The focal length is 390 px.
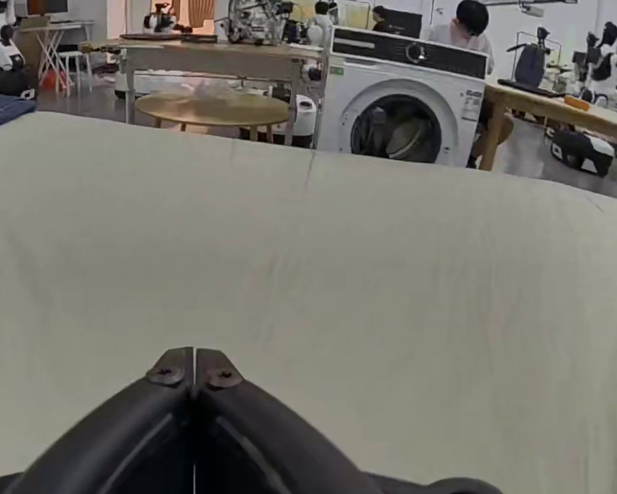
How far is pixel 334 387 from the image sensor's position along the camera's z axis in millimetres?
336

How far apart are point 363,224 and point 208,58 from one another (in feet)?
3.665

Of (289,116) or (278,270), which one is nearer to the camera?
(278,270)

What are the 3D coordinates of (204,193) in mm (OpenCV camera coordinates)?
(-165, -85, 599)

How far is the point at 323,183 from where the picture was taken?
716mm

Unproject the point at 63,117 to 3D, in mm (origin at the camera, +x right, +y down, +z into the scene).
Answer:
(-628, -330, 825)

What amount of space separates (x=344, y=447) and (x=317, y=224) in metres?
0.351

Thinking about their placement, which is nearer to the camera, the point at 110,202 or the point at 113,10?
the point at 110,202

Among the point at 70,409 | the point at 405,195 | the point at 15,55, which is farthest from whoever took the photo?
the point at 15,55

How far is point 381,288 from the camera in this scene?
0.469 metres

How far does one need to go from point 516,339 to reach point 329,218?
0.320m

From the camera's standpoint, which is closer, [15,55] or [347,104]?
[347,104]

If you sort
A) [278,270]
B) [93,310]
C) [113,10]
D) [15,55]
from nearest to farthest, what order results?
[93,310] → [278,270] → [15,55] → [113,10]

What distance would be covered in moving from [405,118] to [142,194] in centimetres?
114.8

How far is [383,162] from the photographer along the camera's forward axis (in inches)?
34.91

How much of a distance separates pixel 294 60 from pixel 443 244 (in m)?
1.131

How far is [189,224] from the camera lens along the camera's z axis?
515mm

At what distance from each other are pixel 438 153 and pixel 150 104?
1288mm

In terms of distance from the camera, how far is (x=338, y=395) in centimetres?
33.0

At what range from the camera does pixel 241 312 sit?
393mm

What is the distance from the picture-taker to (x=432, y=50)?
1234 mm

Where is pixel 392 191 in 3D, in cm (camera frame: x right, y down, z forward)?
(16.3, -10.0, 73.8)

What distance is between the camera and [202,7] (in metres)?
5.576
